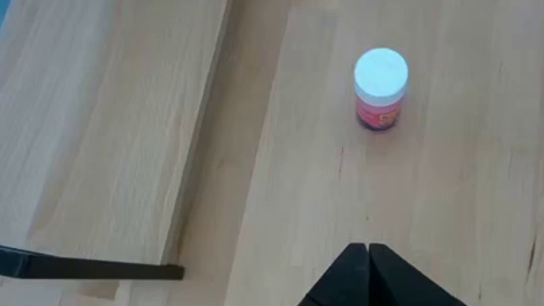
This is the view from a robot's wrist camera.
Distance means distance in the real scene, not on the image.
Between pixel column 263, row 232 and pixel column 485, row 291, the distance is 188 millimetres.
Between the table near column 380, row 88 and pixel column 182, row 50, the distance is 175 millimetres.
Between pixel column 47, row 80 and pixel column 290, row 223, the distance is 240 millimetres.
Between pixel column 443, row 135 and pixel column 181, row 107, the distance is 222 millimetres.
